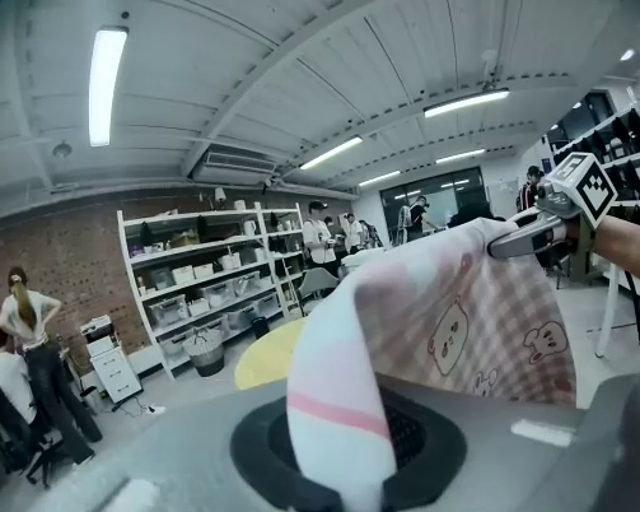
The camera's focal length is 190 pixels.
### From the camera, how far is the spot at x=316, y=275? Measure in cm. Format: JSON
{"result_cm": 237}

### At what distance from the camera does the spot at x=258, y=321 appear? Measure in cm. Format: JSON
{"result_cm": 259}

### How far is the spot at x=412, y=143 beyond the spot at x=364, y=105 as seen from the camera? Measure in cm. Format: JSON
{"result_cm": 144}

